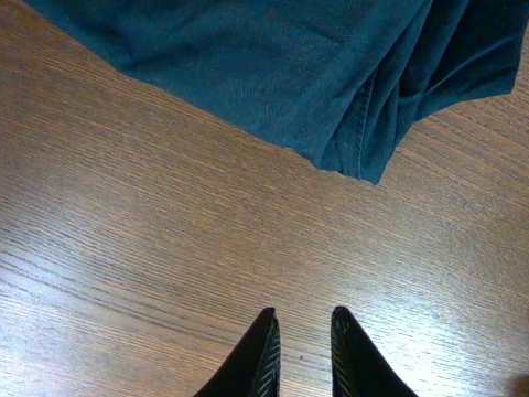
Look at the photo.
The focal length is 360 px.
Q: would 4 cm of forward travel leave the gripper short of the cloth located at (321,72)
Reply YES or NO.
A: YES.
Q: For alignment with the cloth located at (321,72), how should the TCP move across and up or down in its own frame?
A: 0.6 cm right; 5.4 cm up.
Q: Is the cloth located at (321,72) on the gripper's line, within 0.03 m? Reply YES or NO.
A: NO.
